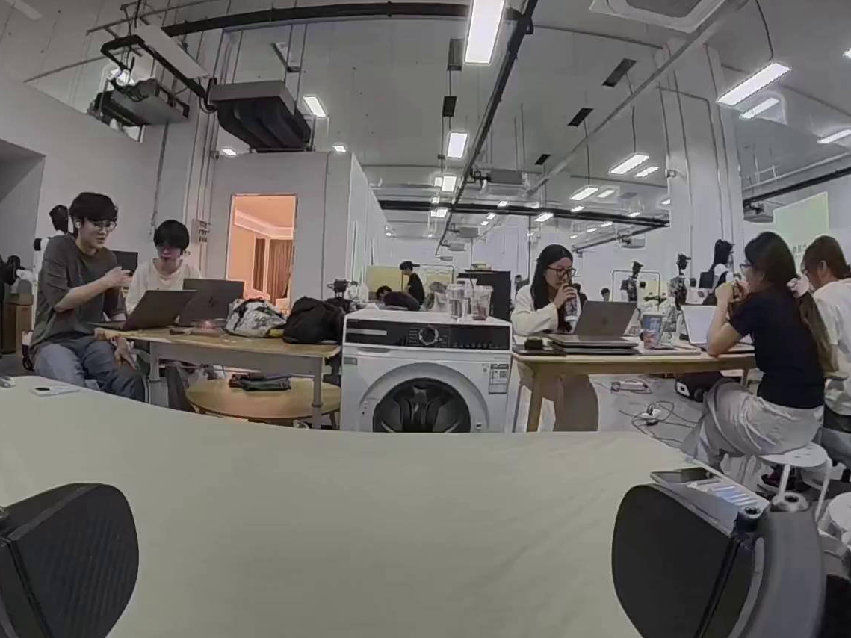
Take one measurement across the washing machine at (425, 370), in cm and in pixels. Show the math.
True size ~ 58.8 cm
Edge pixels: (342, 369), (510, 372)
Size in pixels = sqrt((510 - 342)**2 + (372 - 369)**2) = 168 px
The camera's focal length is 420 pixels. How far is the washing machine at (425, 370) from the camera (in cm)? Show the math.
Depth = focal length * true size / size in pixels = 420 * 58.8 / 168 = 147.0 cm
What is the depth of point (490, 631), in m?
0.351
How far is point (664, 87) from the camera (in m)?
5.482
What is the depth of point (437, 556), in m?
0.514
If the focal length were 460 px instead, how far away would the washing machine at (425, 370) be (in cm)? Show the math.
Depth = focal length * true size / size in pixels = 460 * 58.8 / 168 = 161.0 cm
